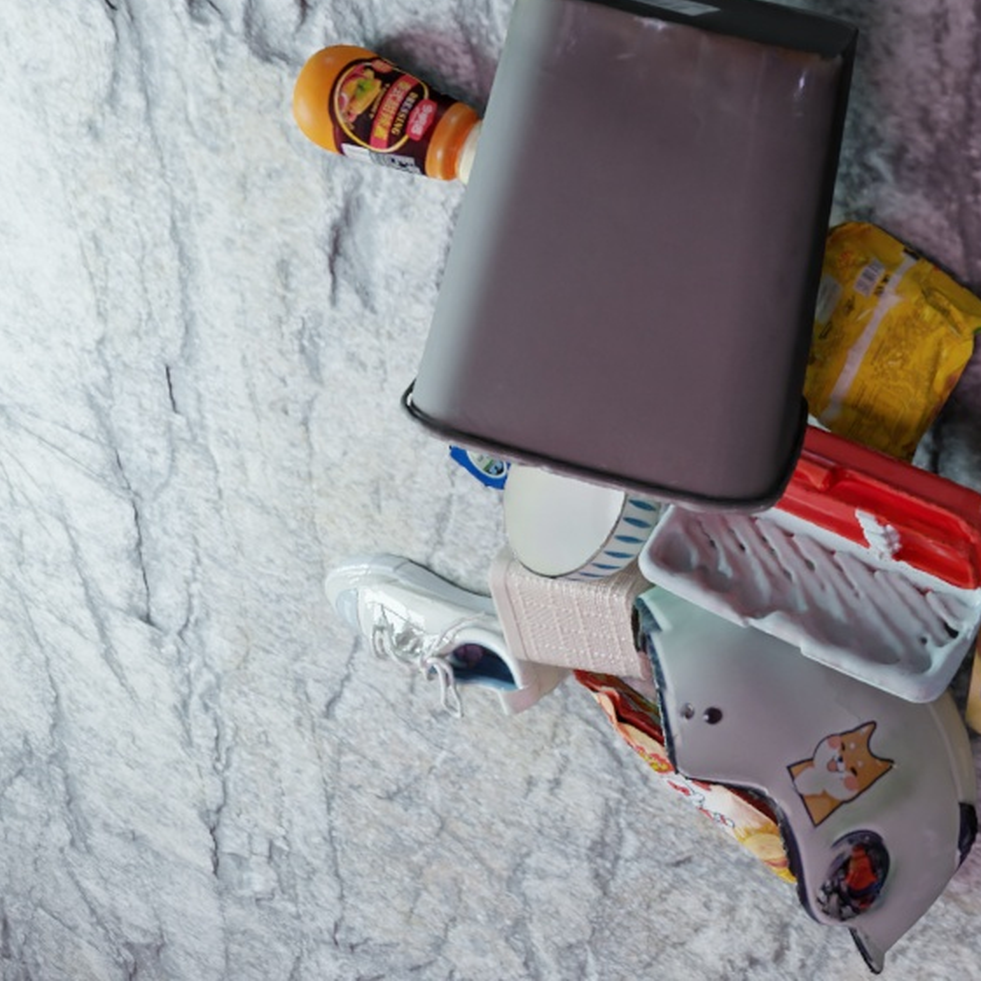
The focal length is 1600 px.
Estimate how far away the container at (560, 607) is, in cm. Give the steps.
Endpoints: (491, 564), (648, 586)
Real size ~ 11.0 cm
Apparent size = sqrt((648 - 491)**2 + (586 - 564)**2) = 159 px
Depth = focal length * real size / apparent size = 1600 * 11.0 / 159 = 110.7 cm
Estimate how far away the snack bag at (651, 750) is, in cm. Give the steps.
Endpoints: (575, 673), (789, 864)
Real size ~ 20.4 cm
Apparent size = sqrt((789 - 575)**2 + (864 - 673)**2) = 287 px
Depth = focal length * real size / apparent size = 1600 * 20.4 / 287 = 113.7 cm
